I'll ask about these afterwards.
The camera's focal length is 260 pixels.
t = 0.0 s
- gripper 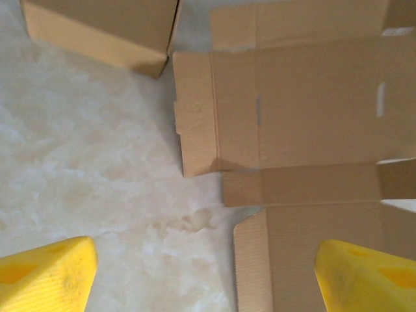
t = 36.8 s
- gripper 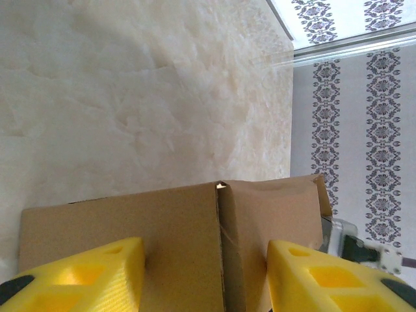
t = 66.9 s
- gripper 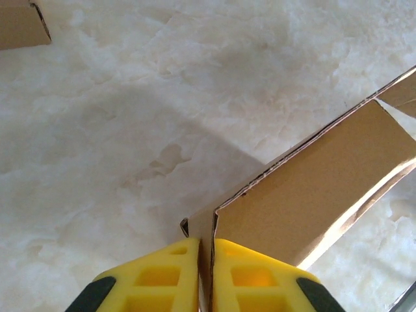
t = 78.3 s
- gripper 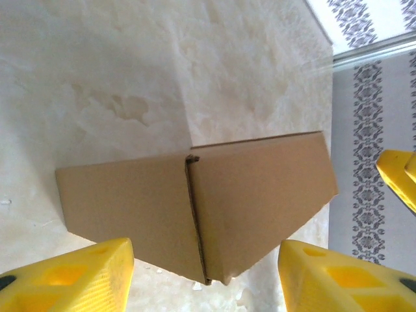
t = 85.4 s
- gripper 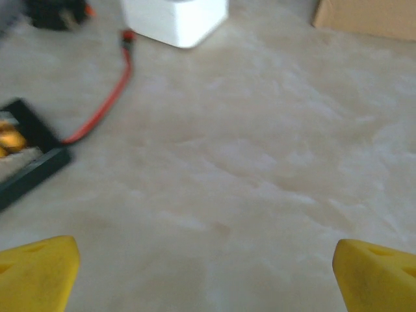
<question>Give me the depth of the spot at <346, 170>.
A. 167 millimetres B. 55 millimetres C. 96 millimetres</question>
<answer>A</answer>
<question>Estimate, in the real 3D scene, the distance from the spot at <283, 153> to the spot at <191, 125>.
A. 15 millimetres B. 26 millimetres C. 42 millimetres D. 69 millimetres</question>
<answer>D</answer>
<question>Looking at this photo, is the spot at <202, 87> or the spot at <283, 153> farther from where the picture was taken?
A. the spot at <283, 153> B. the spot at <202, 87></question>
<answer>B</answer>
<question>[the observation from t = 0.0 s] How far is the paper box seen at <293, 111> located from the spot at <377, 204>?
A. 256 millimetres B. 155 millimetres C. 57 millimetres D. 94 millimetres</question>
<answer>B</answer>
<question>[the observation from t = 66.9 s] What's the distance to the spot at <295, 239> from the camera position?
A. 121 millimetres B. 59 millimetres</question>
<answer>A</answer>
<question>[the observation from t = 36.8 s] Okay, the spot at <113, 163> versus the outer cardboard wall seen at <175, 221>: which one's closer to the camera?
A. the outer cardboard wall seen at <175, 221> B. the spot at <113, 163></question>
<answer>A</answer>
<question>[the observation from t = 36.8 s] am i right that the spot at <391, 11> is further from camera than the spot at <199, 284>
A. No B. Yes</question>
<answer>B</answer>
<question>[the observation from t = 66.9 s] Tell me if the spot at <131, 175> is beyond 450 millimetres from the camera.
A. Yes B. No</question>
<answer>B</answer>
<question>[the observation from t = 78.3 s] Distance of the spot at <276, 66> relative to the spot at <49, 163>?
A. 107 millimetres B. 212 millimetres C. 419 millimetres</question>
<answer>C</answer>
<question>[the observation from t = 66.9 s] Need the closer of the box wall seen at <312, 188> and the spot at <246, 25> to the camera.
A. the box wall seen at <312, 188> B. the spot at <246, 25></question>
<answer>A</answer>
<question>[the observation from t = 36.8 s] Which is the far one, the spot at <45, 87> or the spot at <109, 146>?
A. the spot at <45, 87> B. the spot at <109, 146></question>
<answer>B</answer>
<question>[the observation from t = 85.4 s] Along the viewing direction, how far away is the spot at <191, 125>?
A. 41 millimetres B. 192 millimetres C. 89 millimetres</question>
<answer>B</answer>
